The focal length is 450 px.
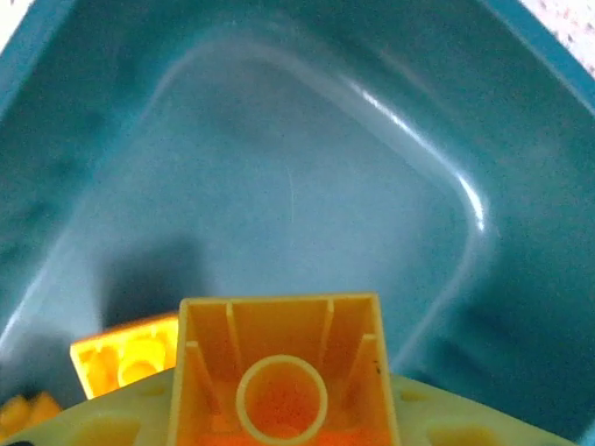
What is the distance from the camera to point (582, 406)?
127 mm

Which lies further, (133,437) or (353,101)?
(353,101)

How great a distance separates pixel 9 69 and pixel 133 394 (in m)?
0.06

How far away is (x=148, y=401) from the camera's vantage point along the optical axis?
0.241 ft

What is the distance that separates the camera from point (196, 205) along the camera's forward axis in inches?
5.77

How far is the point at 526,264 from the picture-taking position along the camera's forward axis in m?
0.16

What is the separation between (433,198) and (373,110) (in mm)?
40

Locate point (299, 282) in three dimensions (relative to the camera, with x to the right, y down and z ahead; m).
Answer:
(0.001, 0.021, 0.161)

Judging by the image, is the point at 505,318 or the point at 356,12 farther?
the point at 505,318

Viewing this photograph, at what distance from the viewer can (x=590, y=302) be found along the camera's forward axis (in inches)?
5.32

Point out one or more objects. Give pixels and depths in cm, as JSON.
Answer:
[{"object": "orange-yellow brick", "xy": [280, 405], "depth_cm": 8.5}]

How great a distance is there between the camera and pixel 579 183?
126mm

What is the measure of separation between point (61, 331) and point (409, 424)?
0.12m

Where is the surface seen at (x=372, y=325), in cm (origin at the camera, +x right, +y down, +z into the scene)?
(1.3, 1.8, 7.9)

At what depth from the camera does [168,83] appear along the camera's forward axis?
134mm

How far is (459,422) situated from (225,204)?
0.329 ft

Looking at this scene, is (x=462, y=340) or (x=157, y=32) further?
(x=462, y=340)

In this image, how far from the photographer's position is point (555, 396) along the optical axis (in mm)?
134
